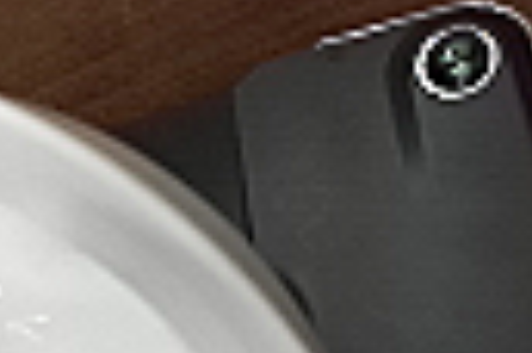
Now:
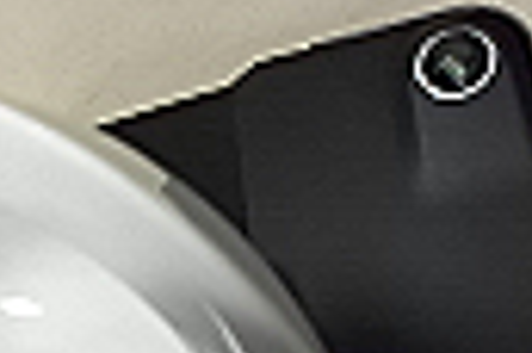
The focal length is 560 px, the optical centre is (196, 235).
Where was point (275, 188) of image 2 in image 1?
[278, 190]
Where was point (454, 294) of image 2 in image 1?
[458, 293]
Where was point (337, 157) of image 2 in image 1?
[339, 158]
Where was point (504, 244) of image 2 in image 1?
[507, 243]
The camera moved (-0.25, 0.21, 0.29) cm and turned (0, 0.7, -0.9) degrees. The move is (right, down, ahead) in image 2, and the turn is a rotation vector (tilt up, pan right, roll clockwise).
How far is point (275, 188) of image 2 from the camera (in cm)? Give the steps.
Match in image 1: (278, 190)
Lens distortion: small
Without the rotation = (278, 190) rotated by (0, -0.7, 0.9) degrees = (272, 191)
Shift in x = 272 - 275 = -3 px, too small to triangulate
Depth ≈ 44.7 cm
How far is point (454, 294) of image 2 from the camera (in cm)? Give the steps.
Match in image 1: (458, 293)
Lens distortion: small
Without the rotation = (458, 293) rotated by (0, -0.7, 0.9) degrees = (449, 297)
Shift in x = 449 - 454 = -5 px, too small to triangulate
Depth ≈ 38.0 cm
